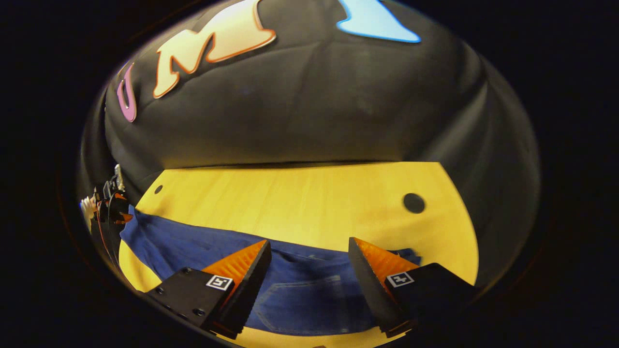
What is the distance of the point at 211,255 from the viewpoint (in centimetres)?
19.9

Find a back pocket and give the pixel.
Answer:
[310,299]

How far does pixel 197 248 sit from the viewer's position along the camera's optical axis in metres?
0.21

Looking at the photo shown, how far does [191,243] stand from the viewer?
21.4 cm

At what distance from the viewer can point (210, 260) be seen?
18.7 cm

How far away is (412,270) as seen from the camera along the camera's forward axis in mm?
62

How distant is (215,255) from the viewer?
0.653ft

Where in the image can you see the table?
(289, 197)

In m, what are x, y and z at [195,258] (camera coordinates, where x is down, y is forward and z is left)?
(0.167, 0.182, 0.209)

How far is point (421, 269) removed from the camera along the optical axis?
0.197 ft

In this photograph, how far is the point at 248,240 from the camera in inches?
9.13
